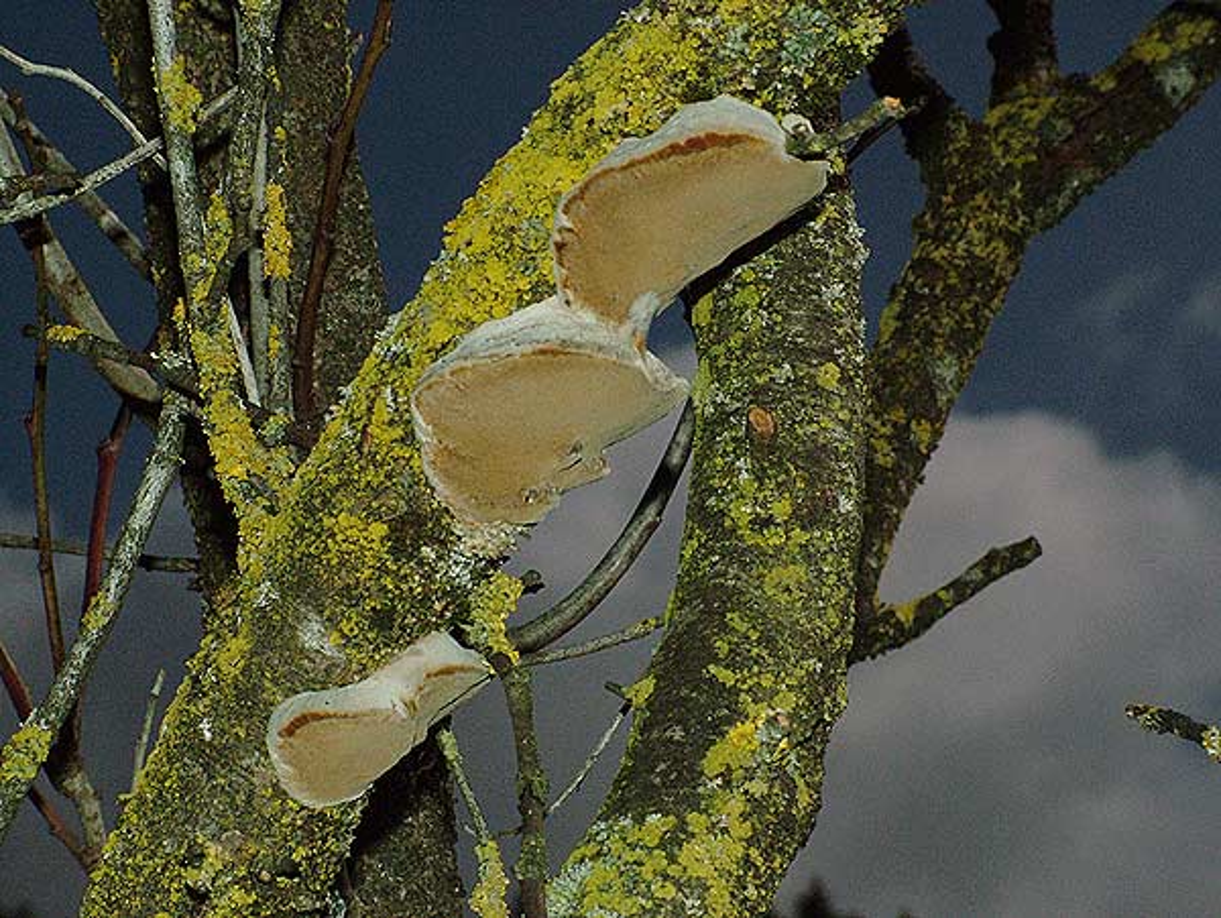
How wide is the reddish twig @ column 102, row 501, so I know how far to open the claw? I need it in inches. Roughly 0.2 inches.
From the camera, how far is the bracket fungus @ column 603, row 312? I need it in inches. 21.4 inches, roughly.
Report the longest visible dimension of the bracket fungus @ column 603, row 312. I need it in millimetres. 116 millimetres.
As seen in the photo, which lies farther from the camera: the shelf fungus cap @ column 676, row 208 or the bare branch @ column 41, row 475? The bare branch, by depth.
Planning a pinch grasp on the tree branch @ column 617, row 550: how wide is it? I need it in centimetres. Just about 0.8 centimetres.
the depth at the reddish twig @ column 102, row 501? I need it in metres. I'd say 0.803 metres.
